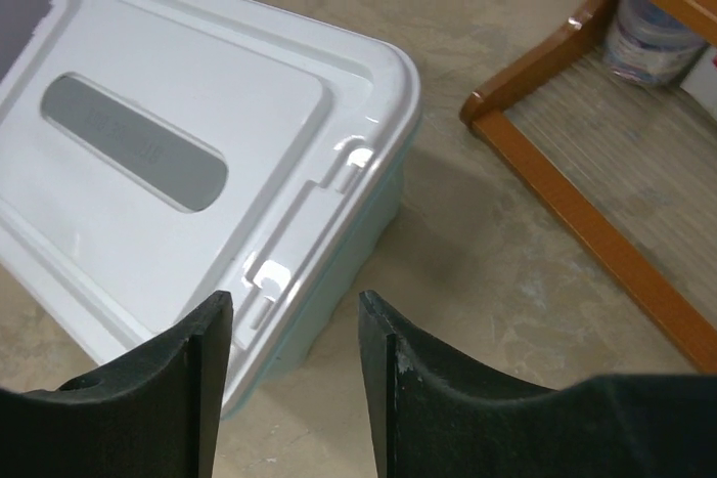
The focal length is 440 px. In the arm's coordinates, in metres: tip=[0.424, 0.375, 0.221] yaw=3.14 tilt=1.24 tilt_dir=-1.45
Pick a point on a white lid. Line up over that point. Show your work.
White lid: pixel (153, 86)
Spot straight below the gripper: (329, 319)
Error right in the picture ≈ -0.098 m
Error up in the picture ≈ 0.139 m
Picture right, in the arm's axes = (cos(yaw), sin(yaw)) = (cos(3.14), sin(3.14)) = (-1.000, 0.002)
Picture up, in the arm's axes = (-sin(yaw), cos(yaw)) = (-0.002, -1.000)
Move = error right × picture right + error up × picture up = -0.098 × (-1.000, 0.002) + 0.139 × (-0.002, -1.000) = (0.098, -0.139) m
Goal = tip + move = (0.424, 0.375) + (0.098, -0.139) = (0.522, 0.236) m
Distance to move = √(0.098² + (-0.139)²) = 0.170 m
Lined up before the move (within 0.02 m)? 0.170 ≥ 0.02, so no
